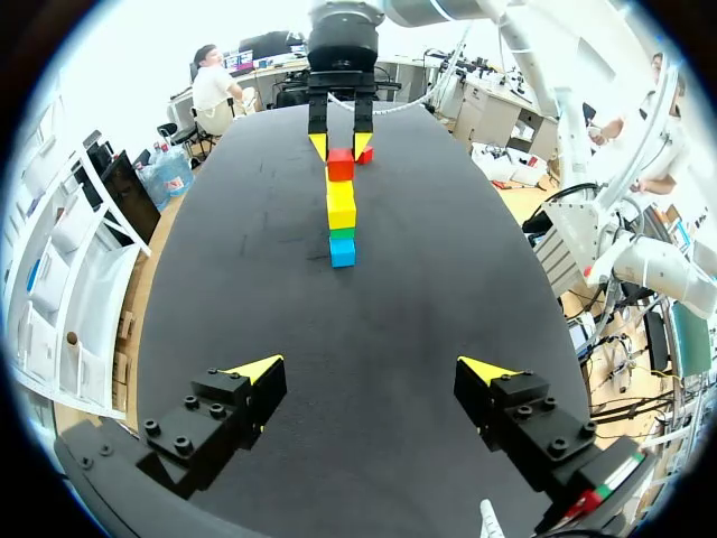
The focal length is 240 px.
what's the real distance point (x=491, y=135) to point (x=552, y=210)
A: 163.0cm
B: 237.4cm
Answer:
A: 163.0cm
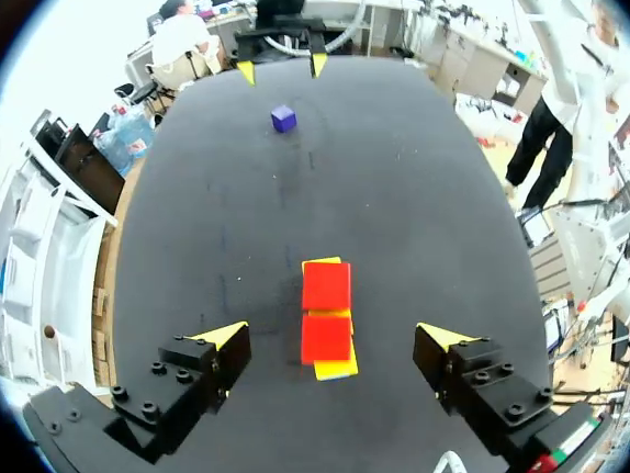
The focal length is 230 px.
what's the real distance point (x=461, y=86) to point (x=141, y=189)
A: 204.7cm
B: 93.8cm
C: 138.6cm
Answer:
A: 204.7cm
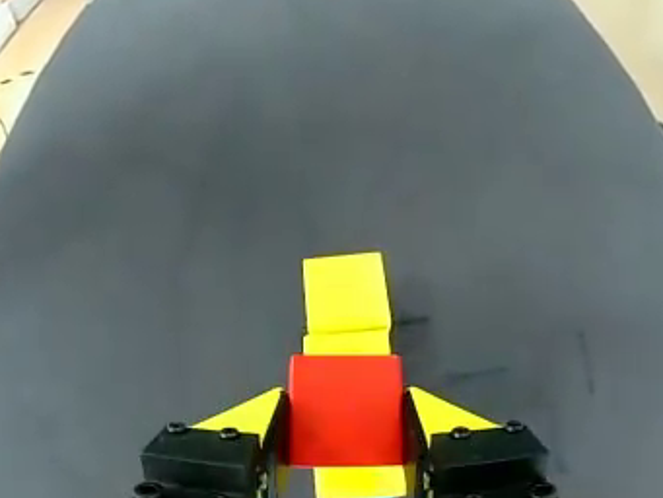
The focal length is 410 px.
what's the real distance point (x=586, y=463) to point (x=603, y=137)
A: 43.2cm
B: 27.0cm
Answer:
B: 27.0cm
